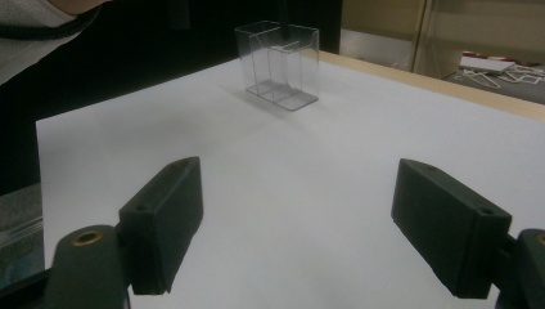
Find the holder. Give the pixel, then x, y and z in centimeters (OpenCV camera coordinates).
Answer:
(279, 66), at (1.1, -12.2, 38.7)

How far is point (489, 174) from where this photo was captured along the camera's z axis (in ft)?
0.89

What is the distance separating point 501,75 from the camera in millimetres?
2011

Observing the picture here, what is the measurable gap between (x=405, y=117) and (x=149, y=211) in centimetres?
37.2

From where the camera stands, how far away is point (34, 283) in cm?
5.6

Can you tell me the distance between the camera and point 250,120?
401 millimetres

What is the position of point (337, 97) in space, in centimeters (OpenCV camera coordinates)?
(10.2, -8.9, 43.4)

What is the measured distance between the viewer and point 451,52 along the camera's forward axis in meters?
1.92

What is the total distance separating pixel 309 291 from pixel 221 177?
15.5cm

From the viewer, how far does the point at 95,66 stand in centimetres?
90.0

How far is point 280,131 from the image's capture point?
0.37 metres

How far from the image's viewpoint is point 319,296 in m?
0.19

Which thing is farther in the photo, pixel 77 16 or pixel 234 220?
pixel 77 16

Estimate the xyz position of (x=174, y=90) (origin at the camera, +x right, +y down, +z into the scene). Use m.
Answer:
(-0.180, -0.117, 0.515)

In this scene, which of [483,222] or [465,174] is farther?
[465,174]

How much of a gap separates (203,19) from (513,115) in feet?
3.12

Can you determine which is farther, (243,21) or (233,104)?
(243,21)

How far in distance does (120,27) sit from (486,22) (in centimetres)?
164.7
